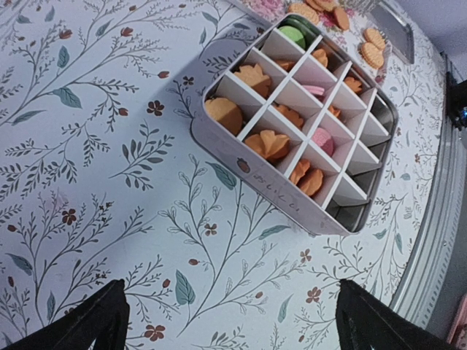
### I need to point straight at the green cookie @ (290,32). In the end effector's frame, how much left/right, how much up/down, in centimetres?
To center the green cookie @ (290,32) on the tool axis, the gripper moves 6.7 centimetres to the right and 12.4 centimetres up.

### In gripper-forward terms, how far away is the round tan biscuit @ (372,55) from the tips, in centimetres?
Something like 31.7 centimetres.

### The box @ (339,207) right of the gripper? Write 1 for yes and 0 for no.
1

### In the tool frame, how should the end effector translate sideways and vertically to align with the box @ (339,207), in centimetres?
In the gripper's frame, pointing the fingers straight at the box @ (339,207) calls for a shift of 11.6 centimetres to the right and 5.5 centimetres down.

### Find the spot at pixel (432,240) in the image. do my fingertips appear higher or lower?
The fingertips are lower in the image.

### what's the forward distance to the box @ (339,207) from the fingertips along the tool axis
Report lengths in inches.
5.8 inches in the pointing direction.

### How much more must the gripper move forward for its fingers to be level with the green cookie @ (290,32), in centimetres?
Estimated 23.2 centimetres.

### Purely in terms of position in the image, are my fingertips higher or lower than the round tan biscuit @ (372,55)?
The fingertips are lower in the image.

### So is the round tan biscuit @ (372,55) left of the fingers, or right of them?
Right, judging by the image.

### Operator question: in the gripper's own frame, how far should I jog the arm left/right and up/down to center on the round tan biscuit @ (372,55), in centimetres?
Shift 22.8 centimetres to the right and 11.7 centimetres up.

